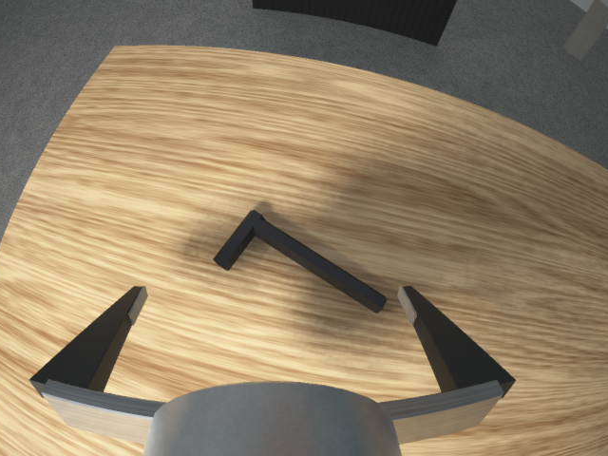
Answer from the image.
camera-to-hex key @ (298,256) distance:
15.0 cm
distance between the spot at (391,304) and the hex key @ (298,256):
5.3 cm
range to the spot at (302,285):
15.3 cm
